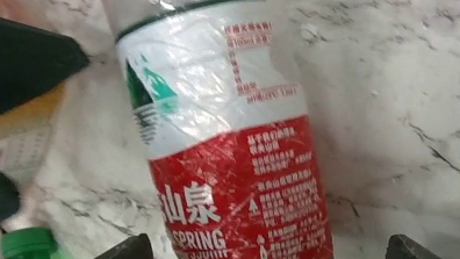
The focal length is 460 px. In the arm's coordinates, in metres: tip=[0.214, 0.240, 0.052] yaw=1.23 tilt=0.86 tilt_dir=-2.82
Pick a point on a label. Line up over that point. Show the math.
Label: pixel (223, 120)
Spot straight below the gripper: (266, 246)
Gap right in the image ≈ 0.000 m
Gap up in the image ≈ 0.042 m
Image right, in the arm's axes = (cos(yaw), sin(yaw)) = (cos(1.23), sin(1.23)) = (0.334, 0.942)
Image up, in the arm's axes = (-sin(yaw), cos(yaw)) = (-0.942, 0.334)
Move = gap right × image right + gap up × image up = 0.000 × (0.334, 0.942) + 0.042 × (-0.942, 0.334) = (-0.040, 0.014) m
Goal = tip + move = (0.214, 0.240) + (-0.040, 0.014) = (0.174, 0.254) m
Length of the move = √((-0.040)² + 0.014²) = 0.042 m
Lined up before the move (within 0.02 m)? 0.042 ≥ 0.02, so no
